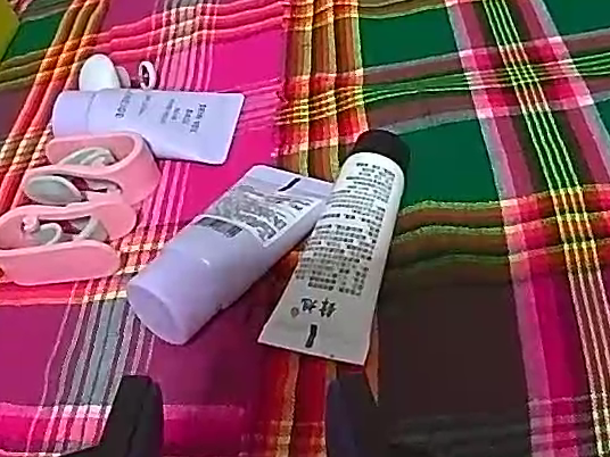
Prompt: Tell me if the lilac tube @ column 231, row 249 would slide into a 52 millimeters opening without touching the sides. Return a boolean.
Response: true

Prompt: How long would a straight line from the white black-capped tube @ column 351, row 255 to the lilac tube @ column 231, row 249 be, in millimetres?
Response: 32 millimeters

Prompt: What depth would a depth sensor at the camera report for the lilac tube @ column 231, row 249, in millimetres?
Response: 187 millimeters

